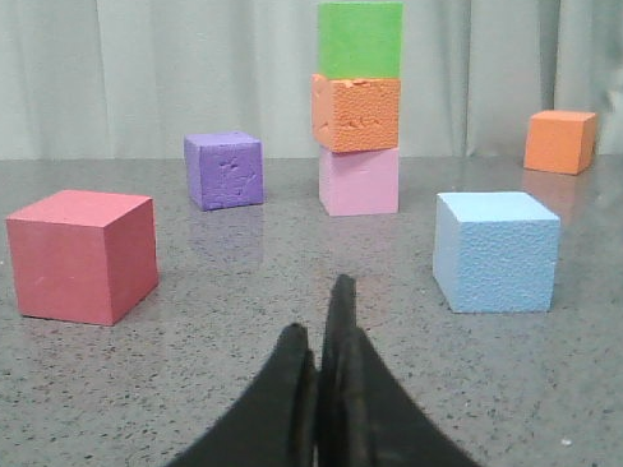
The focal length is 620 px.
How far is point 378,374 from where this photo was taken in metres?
0.09

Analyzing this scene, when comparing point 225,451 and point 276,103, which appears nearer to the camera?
point 225,451

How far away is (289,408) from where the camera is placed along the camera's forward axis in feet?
0.27

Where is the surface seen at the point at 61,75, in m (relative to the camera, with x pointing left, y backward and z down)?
(0.296, -0.756, -0.187)

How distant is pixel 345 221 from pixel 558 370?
0.26 meters

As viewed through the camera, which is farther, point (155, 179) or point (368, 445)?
point (155, 179)

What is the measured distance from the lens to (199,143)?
569mm

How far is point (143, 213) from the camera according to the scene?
39.2 cm

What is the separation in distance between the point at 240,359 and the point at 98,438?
0.08 meters

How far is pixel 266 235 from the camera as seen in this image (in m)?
0.51

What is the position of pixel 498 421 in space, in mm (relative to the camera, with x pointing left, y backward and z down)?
(-83, -279, 84)

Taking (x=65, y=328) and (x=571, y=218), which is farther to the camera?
(x=571, y=218)

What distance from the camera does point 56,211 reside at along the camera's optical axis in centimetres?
37.1

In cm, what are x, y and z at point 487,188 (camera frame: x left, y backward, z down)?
(-18.2, -64.5, -4.7)

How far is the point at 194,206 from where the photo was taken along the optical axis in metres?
0.59

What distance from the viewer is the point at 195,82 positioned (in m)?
0.76

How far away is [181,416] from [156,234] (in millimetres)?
257

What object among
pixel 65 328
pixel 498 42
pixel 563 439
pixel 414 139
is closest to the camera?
pixel 563 439

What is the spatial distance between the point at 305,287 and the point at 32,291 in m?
0.16

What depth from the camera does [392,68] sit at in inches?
20.62

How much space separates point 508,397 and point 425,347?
0.06 meters

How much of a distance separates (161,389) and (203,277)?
0.443 feet

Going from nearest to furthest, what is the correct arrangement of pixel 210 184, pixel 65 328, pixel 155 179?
pixel 65 328
pixel 210 184
pixel 155 179
